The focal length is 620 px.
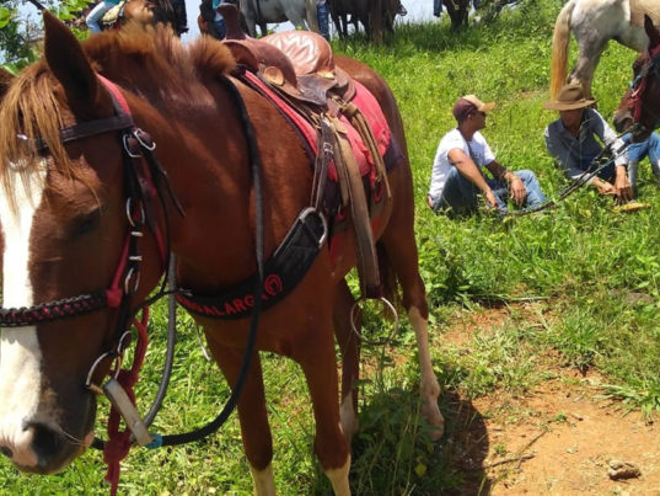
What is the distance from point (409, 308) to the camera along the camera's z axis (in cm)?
301

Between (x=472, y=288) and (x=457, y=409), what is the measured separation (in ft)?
3.58

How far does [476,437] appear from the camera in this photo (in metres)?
2.79

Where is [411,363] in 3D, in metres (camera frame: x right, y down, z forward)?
(0.42, 0.60, 3.20)

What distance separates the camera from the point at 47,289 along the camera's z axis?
1.12 meters

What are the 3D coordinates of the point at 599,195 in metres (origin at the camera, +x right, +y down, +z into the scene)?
(2.11, -0.41, 4.83)

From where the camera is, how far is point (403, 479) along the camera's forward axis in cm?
241

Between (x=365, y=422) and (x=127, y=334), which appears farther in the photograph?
(x=365, y=422)

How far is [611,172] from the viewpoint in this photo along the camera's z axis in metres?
5.16

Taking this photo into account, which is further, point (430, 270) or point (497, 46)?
point (497, 46)

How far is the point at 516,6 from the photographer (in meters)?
13.9

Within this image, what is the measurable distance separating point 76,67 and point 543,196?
450 cm

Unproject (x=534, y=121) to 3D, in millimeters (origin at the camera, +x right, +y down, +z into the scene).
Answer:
(2250, -1396, 6797)

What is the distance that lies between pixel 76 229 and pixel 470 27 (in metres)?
12.4

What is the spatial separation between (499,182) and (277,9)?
348 inches

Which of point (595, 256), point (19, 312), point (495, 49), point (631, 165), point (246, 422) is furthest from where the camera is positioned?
point (495, 49)

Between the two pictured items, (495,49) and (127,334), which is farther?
(495,49)

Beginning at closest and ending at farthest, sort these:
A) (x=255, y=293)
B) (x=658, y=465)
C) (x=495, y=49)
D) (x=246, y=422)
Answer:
(x=255, y=293) → (x=246, y=422) → (x=658, y=465) → (x=495, y=49)

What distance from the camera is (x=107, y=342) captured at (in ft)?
4.09

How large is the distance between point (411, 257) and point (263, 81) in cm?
136

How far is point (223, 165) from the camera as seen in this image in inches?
60.3

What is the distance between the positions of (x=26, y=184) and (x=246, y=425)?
50.0 inches

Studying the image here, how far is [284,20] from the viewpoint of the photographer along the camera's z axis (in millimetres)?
12757
